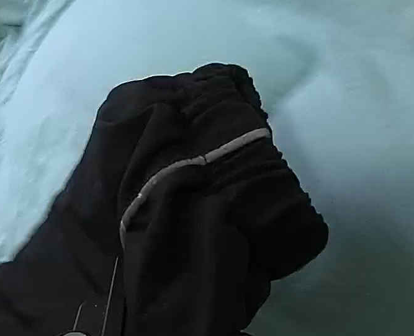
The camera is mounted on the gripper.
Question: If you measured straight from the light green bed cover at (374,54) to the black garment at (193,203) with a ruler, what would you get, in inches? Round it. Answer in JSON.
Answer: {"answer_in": 5}

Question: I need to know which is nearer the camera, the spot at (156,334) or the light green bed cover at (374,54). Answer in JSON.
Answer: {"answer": "spot at (156,334)"}

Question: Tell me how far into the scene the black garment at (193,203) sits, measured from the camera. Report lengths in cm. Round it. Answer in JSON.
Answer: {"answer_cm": 9}

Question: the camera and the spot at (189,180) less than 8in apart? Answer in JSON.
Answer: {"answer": true}

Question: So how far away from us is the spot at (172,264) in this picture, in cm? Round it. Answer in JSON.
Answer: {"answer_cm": 8}

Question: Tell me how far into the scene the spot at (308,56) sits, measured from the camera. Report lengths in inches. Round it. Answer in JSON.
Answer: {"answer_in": 8}

